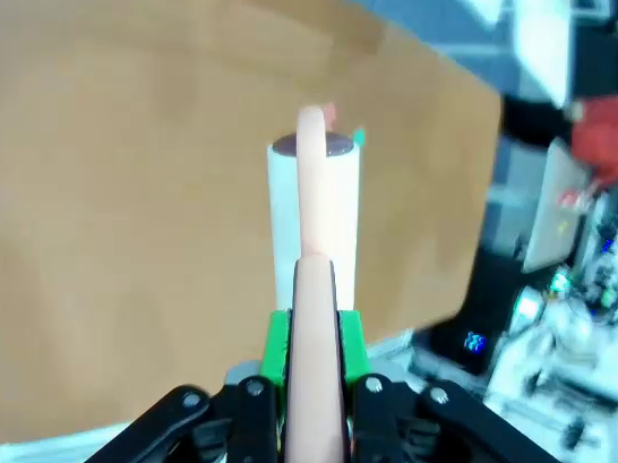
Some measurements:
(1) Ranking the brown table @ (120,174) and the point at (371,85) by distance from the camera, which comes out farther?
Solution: the point at (371,85)
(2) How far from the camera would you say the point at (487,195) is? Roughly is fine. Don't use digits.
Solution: one hundred centimetres
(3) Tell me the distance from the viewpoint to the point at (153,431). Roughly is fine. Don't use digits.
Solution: nine centimetres
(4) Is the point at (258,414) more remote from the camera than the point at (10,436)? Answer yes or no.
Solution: no
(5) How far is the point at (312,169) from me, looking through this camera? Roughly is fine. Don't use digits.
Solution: fifteen centimetres
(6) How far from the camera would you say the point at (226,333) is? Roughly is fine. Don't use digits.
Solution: fifty-two centimetres
